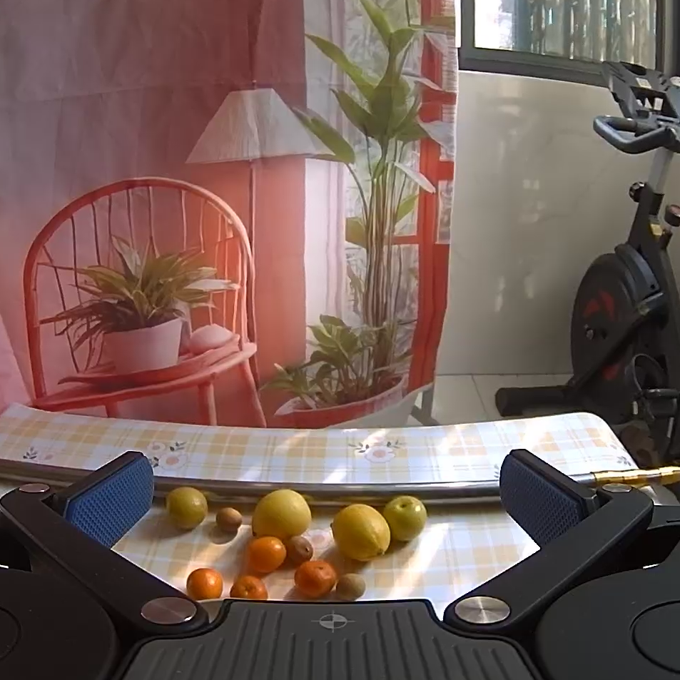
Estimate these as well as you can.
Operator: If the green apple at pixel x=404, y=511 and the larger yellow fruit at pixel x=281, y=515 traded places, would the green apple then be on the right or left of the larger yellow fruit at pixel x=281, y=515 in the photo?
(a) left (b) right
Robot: (a) left
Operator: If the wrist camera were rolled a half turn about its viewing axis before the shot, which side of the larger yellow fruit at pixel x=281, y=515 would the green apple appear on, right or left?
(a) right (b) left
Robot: (b) left
